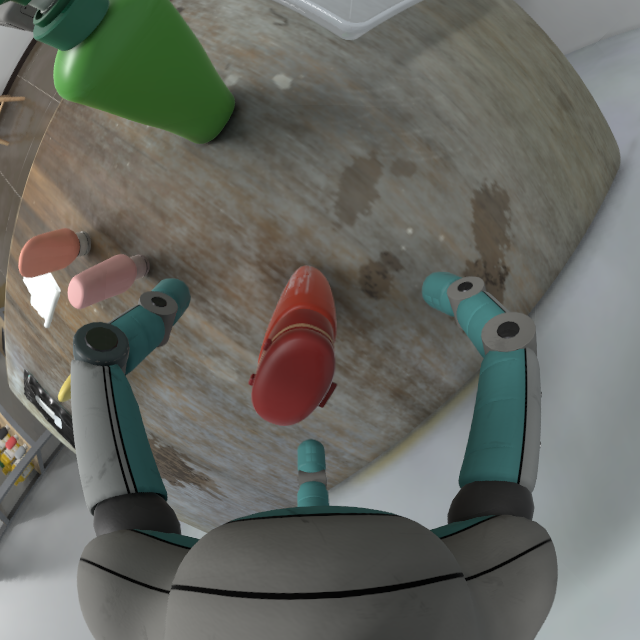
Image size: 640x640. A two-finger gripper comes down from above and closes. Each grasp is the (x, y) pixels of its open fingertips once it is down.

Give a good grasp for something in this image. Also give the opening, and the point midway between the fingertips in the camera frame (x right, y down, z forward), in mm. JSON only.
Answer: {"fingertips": [[84, 267], [115, 297]], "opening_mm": 46, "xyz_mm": [-200, -34, 190]}

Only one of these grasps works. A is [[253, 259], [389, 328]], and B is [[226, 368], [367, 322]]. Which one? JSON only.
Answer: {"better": "B", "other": "slips"}

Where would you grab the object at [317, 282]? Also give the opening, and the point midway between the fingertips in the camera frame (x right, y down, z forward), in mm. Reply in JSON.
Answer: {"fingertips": [[245, 339], [352, 365]], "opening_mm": 61, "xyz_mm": [-11, 18, 149]}

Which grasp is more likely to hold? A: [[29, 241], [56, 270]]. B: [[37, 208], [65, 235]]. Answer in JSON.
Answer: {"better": "A", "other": "misses"}

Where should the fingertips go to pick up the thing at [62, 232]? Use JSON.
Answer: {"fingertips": [[38, 290], [49, 217]]}

